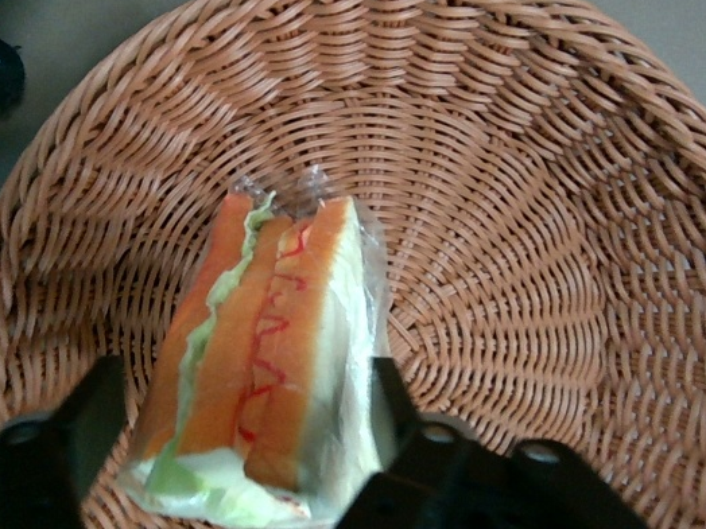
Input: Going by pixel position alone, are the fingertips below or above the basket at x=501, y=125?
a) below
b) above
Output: a
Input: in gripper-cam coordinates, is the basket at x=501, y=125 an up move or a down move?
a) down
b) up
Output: b
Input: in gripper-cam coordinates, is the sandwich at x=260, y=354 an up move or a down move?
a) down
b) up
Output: b
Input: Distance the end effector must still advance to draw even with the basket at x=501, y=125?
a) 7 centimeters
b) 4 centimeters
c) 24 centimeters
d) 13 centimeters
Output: a
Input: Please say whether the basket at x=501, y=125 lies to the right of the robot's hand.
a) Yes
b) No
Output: a
